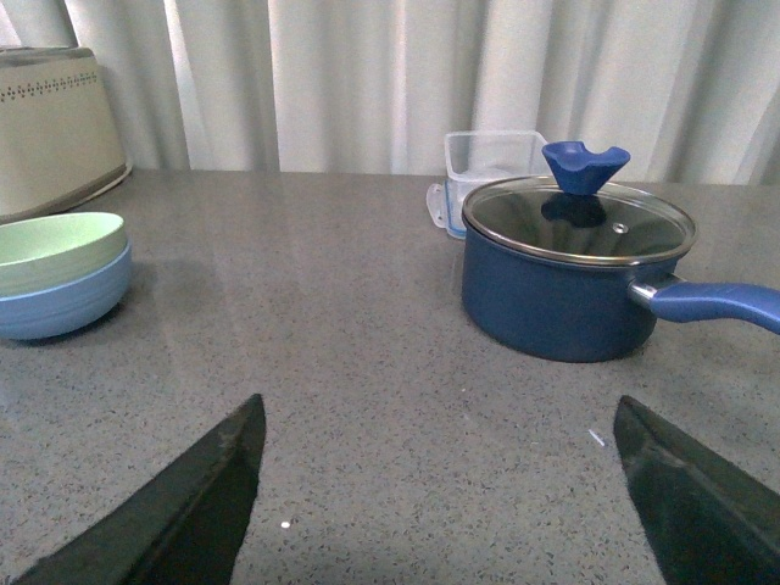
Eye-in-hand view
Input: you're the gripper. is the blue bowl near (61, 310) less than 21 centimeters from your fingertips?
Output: no
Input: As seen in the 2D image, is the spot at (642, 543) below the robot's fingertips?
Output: yes
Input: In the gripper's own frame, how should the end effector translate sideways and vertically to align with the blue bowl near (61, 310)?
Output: left: 25.0 centimeters, then down: 11.5 centimeters
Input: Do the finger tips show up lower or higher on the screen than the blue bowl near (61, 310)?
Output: lower
